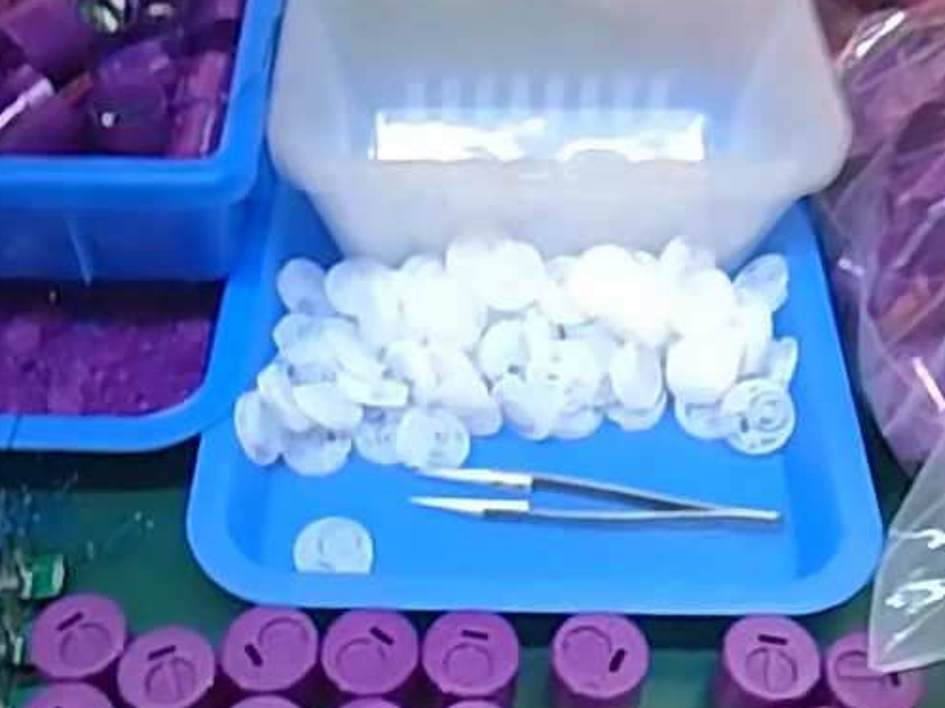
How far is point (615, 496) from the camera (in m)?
0.41
